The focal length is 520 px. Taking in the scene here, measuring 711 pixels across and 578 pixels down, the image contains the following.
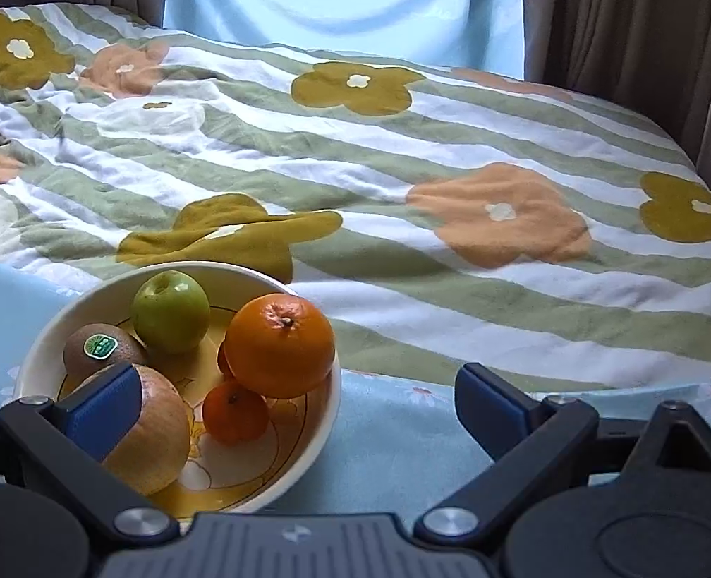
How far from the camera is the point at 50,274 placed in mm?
630

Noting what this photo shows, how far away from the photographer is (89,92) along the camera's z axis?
1.043 meters

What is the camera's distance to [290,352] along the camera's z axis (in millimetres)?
272

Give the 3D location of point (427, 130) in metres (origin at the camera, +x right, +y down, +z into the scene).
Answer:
(0.137, -0.292, 0.942)

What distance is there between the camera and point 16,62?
0.985 metres

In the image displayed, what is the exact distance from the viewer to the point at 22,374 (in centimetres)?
27.7

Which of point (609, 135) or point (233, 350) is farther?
point (609, 135)

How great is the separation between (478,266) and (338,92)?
53.3 cm

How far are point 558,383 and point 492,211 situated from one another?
1.049 feet

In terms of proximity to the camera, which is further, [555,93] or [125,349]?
[555,93]

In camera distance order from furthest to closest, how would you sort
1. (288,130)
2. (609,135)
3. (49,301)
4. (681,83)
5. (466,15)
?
(466,15) > (681,83) > (609,135) > (288,130) > (49,301)

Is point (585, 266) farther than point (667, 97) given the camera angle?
No

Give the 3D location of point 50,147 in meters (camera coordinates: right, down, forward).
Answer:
(-0.609, -0.279, 0.900)

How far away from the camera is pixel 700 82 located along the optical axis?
1.045 metres

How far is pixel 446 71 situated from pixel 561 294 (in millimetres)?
704

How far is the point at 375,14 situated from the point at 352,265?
1038 mm

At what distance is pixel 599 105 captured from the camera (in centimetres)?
111.5

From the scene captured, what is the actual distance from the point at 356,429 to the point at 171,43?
1.203 metres

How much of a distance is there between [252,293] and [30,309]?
0.186 metres

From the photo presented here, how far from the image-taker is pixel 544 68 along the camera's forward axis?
1279 millimetres

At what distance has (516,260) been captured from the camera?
705 millimetres

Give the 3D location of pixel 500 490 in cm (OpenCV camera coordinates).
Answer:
(2.1, 2.8, 6.8)

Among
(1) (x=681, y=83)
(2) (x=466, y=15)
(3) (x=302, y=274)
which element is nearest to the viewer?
(3) (x=302, y=274)
